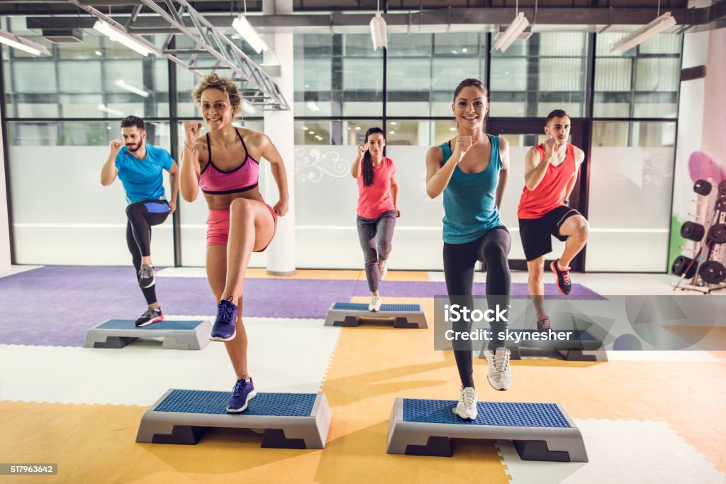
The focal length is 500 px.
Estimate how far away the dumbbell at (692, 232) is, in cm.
628.1
